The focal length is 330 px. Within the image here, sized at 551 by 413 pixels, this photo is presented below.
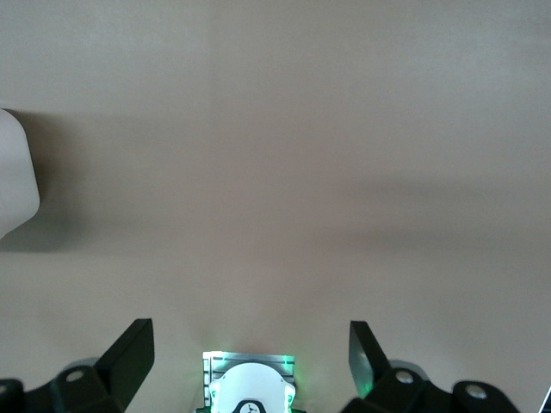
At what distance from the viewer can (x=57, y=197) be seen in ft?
1.945

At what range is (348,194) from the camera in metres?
0.587

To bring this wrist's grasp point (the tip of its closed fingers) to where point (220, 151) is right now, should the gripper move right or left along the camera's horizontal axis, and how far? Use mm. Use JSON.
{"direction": "left", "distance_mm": 85}

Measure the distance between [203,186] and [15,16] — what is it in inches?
14.66

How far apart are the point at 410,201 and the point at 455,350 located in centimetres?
35.9

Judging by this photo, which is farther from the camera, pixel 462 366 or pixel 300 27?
pixel 462 366

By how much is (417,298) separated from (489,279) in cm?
14.0

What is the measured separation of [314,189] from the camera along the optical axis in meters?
0.584

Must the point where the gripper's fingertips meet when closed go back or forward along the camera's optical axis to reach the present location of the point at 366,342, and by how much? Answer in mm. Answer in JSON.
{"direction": "back", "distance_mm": 37}

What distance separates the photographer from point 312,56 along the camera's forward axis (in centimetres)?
51.2

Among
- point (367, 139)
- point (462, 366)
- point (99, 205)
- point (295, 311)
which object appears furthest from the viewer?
point (462, 366)

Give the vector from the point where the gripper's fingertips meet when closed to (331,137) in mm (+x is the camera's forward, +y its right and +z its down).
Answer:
(389, 101, -177)

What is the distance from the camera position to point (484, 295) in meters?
0.652

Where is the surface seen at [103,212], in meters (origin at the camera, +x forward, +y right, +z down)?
(0.602, -0.316, 0.009)

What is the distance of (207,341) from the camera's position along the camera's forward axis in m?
0.695

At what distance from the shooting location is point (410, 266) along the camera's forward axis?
63.2 centimetres

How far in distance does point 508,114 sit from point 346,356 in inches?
21.62

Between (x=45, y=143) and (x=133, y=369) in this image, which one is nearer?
(x=133, y=369)

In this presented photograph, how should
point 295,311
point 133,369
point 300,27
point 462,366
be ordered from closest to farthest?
point 133,369, point 300,27, point 295,311, point 462,366

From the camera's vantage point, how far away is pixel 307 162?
1.862 feet

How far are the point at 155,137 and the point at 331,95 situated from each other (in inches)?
11.71

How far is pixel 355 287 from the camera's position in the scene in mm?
649

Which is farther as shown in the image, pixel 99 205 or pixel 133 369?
pixel 99 205

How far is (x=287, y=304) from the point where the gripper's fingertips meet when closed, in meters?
0.517

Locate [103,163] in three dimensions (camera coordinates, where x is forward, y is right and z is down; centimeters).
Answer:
(57.1, -30.0, -7.7)

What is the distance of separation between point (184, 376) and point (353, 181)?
55.6 centimetres

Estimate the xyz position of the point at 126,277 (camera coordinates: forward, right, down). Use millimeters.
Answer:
(647, -294, 136)
